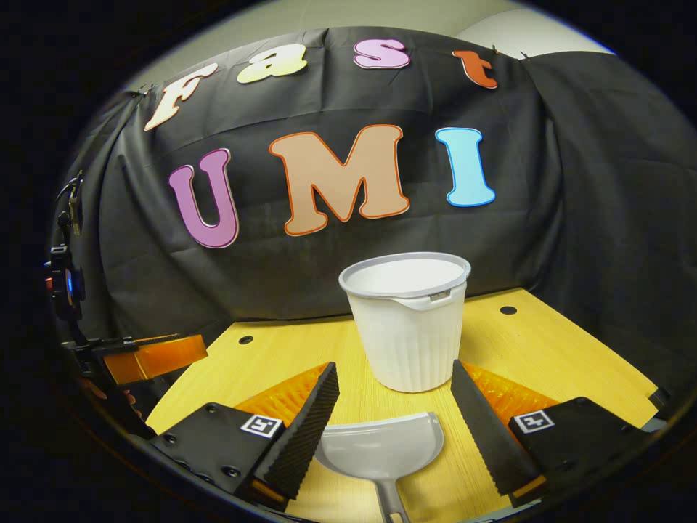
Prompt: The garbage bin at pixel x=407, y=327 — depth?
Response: 30.9 centimetres.

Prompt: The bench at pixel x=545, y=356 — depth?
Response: 32.9 centimetres.

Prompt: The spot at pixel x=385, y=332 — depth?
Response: 33.0 centimetres.

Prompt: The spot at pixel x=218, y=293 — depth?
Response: 72.4 centimetres.

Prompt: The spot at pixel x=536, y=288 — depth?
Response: 67.7 centimetres.

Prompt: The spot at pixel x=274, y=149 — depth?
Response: 56.3 centimetres.

